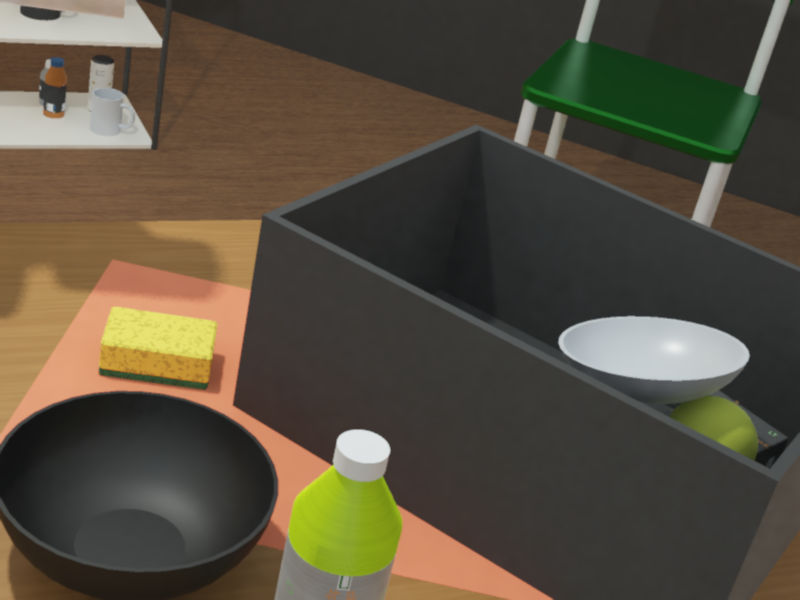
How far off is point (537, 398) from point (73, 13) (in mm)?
2375

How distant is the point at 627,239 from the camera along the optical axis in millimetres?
1102

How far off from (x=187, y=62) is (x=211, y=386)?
2.63 m

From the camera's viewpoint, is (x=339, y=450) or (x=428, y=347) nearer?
(x=339, y=450)

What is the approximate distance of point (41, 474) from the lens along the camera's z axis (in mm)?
861

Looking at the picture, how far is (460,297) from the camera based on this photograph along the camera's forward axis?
1223 millimetres

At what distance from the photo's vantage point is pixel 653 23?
11.018 feet

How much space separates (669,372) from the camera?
0.94 meters

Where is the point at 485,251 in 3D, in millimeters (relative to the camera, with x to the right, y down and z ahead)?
(79, -45, 1189)

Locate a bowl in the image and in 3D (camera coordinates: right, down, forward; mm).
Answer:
(134, 493), at (-183, 134, 894)

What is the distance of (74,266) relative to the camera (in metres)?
1.15

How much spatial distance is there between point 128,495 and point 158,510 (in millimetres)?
24

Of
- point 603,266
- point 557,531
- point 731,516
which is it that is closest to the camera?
point 731,516

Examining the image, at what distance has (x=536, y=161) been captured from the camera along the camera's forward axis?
112.8 cm

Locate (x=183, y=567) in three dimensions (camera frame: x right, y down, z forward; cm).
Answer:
(-12.7, 15.7, 75.9)

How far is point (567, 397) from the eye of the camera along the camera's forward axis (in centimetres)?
83.2

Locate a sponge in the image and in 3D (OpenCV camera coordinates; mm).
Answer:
(157, 348), at (-188, 38, 1005)

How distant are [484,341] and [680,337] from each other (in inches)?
7.33

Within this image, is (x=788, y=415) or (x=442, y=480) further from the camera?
(x=788, y=415)
